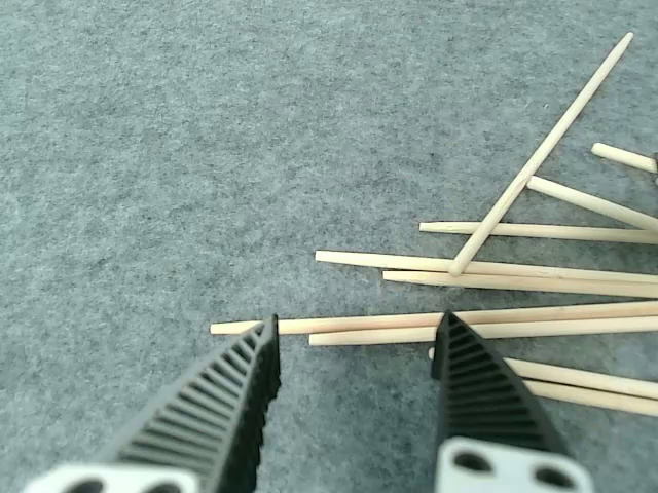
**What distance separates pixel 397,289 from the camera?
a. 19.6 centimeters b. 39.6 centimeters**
a.

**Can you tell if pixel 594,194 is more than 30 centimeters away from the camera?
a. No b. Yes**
a.

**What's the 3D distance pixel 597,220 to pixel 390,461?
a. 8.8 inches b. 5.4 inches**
b.

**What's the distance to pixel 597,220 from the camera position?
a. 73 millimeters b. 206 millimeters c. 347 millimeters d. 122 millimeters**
b.

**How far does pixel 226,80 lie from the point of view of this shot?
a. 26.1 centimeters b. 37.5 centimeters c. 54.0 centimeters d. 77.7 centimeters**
a.

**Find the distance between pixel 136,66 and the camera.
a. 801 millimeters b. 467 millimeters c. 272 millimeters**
c.

